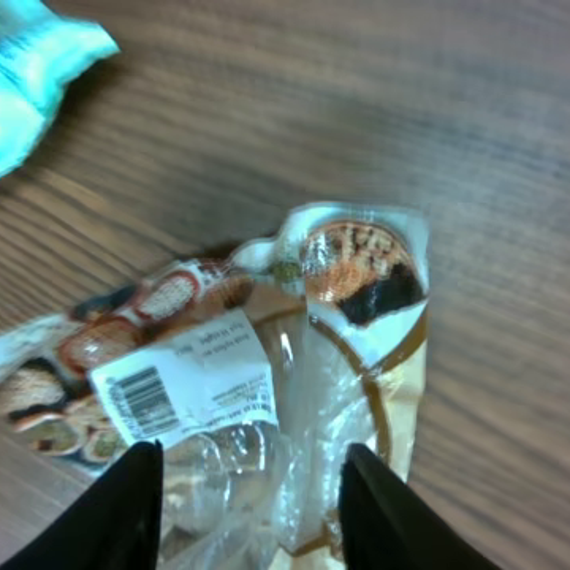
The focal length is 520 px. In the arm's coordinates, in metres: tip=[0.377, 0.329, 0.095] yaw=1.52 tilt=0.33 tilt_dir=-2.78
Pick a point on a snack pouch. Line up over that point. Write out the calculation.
Snack pouch: at (338, 285)
Going straight down, the gripper lands at: (279, 369)
Offset right in the picture ≈ 0.018 m
Offset up in the picture ≈ 0.025 m
Picture right, in the arm's axes = (cos(yaw), sin(yaw)) = (cos(1.52), sin(1.52)) = (0.051, 0.999)
Picture up, in the arm's axes = (-sin(yaw), cos(yaw)) = (-0.999, 0.051)
Move = offset right × picture right + offset up × picture up = 0.018 × (0.051, 0.999) + 0.025 × (-0.999, 0.051) = (-0.024, 0.019) m
New position = tip + move = (0.377, 0.329) + (-0.024, 0.019) = (0.353, 0.348) m
Distance to move = √((-0.024)² + 0.019²) = 0.031 m
Lined up before the move (within 0.02 m)? 0.031 ≥ 0.02, so no
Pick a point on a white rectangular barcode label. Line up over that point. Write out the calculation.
White rectangular barcode label: at (184, 393)
Going straight down, the gripper lands at: (279, 369)
Offset right in the picture ≈ -0.027 m
Offset up in the picture ≈ -0.004 m
Picture right, in the arm's axes = (cos(yaw), sin(yaw)) = (cos(1.52), sin(1.52)) = (0.051, 0.999)
Picture up, in the arm's axes = (-sin(yaw), cos(yaw)) = (-0.999, 0.051)
Move = offset right × picture right + offset up × picture up = -0.027 × (0.051, 0.999) + (-0.004) × (-0.999, 0.051) = (0.003, -0.027) m
New position = tip + move = (0.377, 0.329) + (0.003, -0.027) = (0.380, 0.302) m
Distance to move = √(0.003² + (-0.027)²) = 0.027 m
Lined up before the move (within 0.02 m)? 0.027 ≥ 0.02, so no
